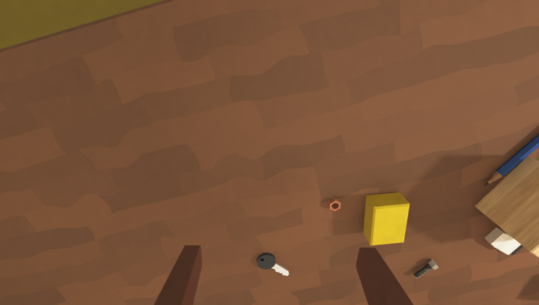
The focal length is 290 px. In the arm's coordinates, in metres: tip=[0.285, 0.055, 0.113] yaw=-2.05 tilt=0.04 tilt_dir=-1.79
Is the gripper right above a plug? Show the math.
Plug: at (503, 241)
Spot straight below the gripper: (267, 154)
Error right in the image ≈ 0.232 m
Error up in the image ≈ -0.087 m
Image right, in the arm's axes = (cos(yaw), sin(yaw)) = (cos(-2.05), sin(-2.05)) = (-0.461, -0.887)
Image up, in the arm's axes = (-sin(yaw), cos(yaw)) = (0.887, -0.461)
Move = error right * image right + error up * image up = 0.232 * (-0.461, -0.887) + (-0.087) * (0.887, -0.461) = (-0.184, -0.166) m
Goal = tip + move = (0.285, 0.055) + (-0.184, -0.166) = (0.101, -0.111) m
Length of the move = sqrt((-0.184)^2 + (-0.166)^2) = 0.248 m
Lined up (within 0.02 m)? 0.248 >= 0.02, so no
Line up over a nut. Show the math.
Nut: at (335, 206)
Spot straight below the gripper: (267, 154)
Error right in the image ≈ 0.064 m
Error up in the image ≈ -0.051 m
Image right, in the arm's axes = (cos(yaw), sin(yaw)) = (cos(-2.05), sin(-2.05)) = (-0.461, -0.887)
Image up, in the arm's axes = (-sin(yaw), cos(yaw)) = (0.887, -0.461)
Move = error right * image right + error up * image up = 0.064 * (-0.461, -0.887) + (-0.051) * (0.887, -0.461) = (-0.075, -0.033) m
Goal = tip + move = (0.285, 0.055) + (-0.075, -0.033) = (0.210, 0.022) m
Length of the move = sqrt((-0.075)^2 + (-0.033)^2) = 0.082 m
Lined up before moving (within 0.02 m)? 0.082 >= 0.02, so no
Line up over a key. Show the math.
Key: at (271, 263)
Spot straight below the gripper: (267, 154)
Error right in the image ≈ 0.007 m
Error up in the image ≈ -0.117 m
Image right, in the arm's axes = (cos(yaw), sin(yaw)) = (cos(-2.05), sin(-2.05)) = (-0.461, -0.887)
Image up, in the arm's axes = (-sin(yaw), cos(yaw)) = (0.887, -0.461)
Move = error right * image right + error up * image up = 0.007 * (-0.461, -0.887) + (-0.117) * (0.887, -0.461) = (-0.107, 0.048) m
Goal = tip + move = (0.285, 0.055) + (-0.107, 0.048) = (0.178, 0.103) m
Length of the move = sqrt((-0.107)^2 + 0.048^2) = 0.117 m
Lined up before moving (within 0.02 m)? 0.117 >= 0.02, so no
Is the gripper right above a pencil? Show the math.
Pencil: at (515, 159)
Spot straight below the gripper: (267, 154)
Error right in the image ≈ 0.213 m
Error up in the image ≈ 0.000 m
Image right, in the arm's axes = (cos(yaw), sin(yaw)) = (cos(-2.05), sin(-2.05)) = (-0.461, -0.887)
Image up, in the arm's axes = (-sin(yaw), cos(yaw)) = (0.887, -0.461)
Move = error right * image right + error up * image up = 0.213 * (-0.461, -0.887) + 0.000 * (0.887, -0.461) = (-0.098, -0.189) m
Goal = tip + move = (0.285, 0.055) + (-0.098, -0.189) = (0.187, -0.134) m
Length of the move = sqrt((-0.098)^2 + (-0.189)^2) = 0.213 m
Lined up (within 0.02 m)? 0.213 >= 0.02, so no
